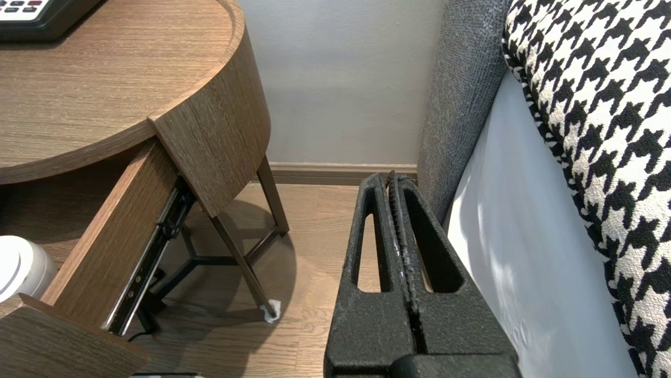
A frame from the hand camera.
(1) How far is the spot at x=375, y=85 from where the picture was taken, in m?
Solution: Depth: 0.715 meters.
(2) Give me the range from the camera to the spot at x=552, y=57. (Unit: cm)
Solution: That's 17.8 centimeters.
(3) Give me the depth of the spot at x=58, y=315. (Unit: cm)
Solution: Somewhere near 22.1 centimeters.
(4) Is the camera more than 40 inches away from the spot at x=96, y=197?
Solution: No
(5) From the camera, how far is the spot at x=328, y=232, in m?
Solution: Close to 0.970 meters.
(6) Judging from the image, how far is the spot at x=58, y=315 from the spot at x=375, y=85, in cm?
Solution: Somewhere around 63.7 centimeters.
